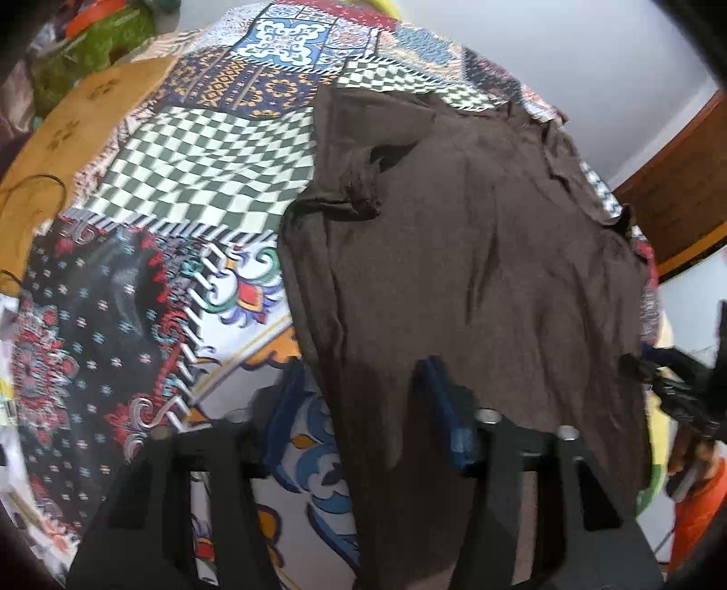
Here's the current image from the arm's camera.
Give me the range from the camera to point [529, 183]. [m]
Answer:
0.163
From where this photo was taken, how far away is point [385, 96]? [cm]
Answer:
21.7
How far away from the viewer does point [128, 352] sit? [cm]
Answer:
11.6
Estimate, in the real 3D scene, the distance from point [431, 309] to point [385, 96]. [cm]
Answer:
21.4
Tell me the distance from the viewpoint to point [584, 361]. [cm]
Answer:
12.9
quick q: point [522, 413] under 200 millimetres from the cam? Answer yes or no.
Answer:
yes
